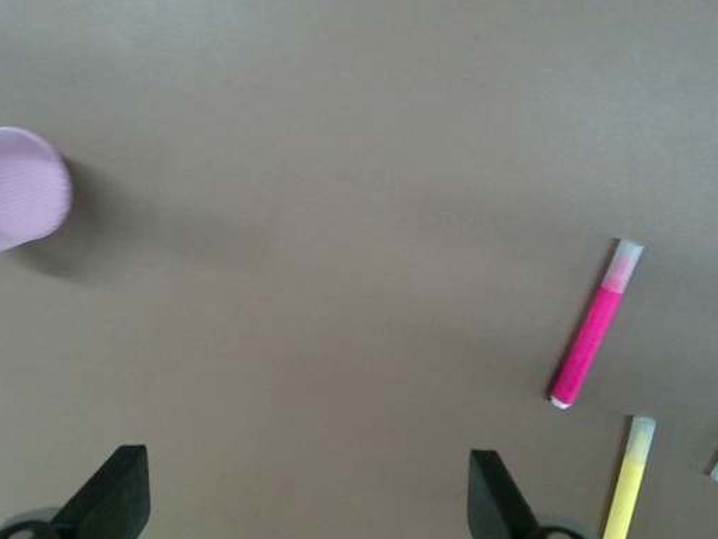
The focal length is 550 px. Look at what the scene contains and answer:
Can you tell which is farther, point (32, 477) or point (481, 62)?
point (32, 477)

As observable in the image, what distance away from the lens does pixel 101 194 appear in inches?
15.23

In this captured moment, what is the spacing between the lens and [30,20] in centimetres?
35.3

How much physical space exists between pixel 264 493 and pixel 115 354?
0.561 feet

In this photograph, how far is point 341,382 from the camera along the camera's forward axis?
424 millimetres

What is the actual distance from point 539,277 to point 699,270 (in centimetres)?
11.0

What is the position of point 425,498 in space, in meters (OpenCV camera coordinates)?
(0.056, 0.192, 0.453)

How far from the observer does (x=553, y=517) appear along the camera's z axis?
449mm

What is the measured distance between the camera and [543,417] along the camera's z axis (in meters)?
0.42

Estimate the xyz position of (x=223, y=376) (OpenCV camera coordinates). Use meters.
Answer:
(-0.107, 0.085, 0.427)

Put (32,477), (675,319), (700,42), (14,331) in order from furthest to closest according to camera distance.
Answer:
(32,477) > (14,331) > (675,319) > (700,42)

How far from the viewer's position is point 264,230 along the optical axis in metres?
0.39

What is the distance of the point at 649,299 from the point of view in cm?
39.3

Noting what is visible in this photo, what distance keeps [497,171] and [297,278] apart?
6.25 inches

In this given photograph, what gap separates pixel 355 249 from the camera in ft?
1.28

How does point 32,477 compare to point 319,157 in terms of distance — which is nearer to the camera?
point 319,157

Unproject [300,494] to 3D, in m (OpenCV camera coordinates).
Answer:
(-0.050, 0.192, 0.458)

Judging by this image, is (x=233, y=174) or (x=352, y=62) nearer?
(x=352, y=62)

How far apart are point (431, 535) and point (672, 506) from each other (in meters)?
0.20

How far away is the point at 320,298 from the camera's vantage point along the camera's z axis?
0.40 metres

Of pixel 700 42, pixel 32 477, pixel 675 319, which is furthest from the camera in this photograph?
pixel 32 477

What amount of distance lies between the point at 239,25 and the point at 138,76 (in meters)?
0.08

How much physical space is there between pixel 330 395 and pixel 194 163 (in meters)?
0.20
